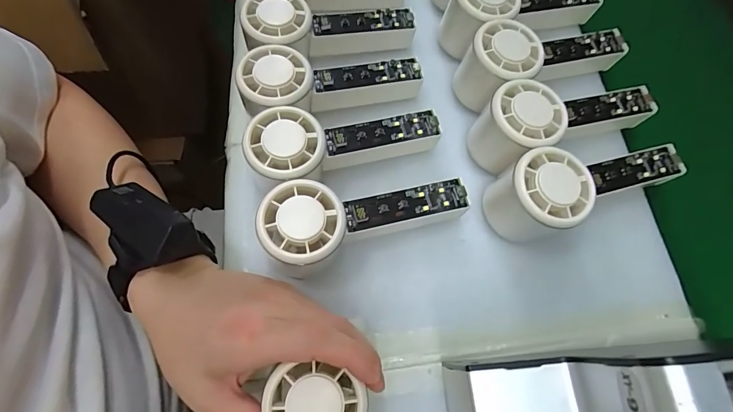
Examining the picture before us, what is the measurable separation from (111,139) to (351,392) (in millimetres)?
280

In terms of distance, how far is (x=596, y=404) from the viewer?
20.0cm

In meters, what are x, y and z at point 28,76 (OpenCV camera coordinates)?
(-0.256, -0.098, 0.295)

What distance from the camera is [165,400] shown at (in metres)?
0.305

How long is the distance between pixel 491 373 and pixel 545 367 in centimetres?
2.9

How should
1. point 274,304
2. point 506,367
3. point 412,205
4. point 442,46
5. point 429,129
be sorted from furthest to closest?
point 442,46 → point 429,129 → point 412,205 → point 274,304 → point 506,367

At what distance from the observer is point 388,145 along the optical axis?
304 millimetres

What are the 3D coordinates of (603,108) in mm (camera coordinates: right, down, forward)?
(191, -79, 319)

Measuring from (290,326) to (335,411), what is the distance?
5.1 centimetres

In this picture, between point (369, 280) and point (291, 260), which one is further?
point (369, 280)

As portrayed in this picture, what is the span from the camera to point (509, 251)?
31.9cm

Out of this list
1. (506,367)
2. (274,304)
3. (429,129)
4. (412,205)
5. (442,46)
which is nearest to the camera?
(506,367)

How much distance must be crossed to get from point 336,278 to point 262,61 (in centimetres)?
17.2

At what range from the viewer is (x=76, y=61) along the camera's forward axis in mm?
437

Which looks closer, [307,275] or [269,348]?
[269,348]

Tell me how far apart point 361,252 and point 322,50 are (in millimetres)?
188

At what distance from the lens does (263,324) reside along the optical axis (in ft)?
0.726

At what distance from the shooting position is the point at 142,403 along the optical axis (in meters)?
0.289

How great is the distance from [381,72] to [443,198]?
0.122m

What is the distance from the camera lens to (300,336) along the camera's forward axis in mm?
217

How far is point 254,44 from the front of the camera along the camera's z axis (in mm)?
313

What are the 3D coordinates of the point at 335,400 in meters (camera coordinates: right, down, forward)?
(-0.017, 0.106, 0.218)

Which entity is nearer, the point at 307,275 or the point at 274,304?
the point at 274,304
